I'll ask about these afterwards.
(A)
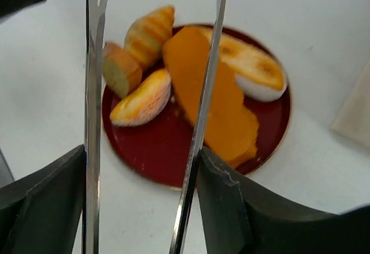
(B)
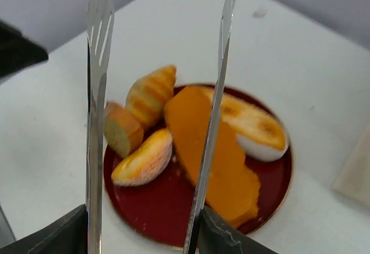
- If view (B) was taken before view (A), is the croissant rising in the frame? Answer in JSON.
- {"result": "yes"}
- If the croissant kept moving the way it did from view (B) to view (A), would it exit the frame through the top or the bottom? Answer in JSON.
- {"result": "the top"}
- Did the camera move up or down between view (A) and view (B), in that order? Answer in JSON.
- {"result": "up"}
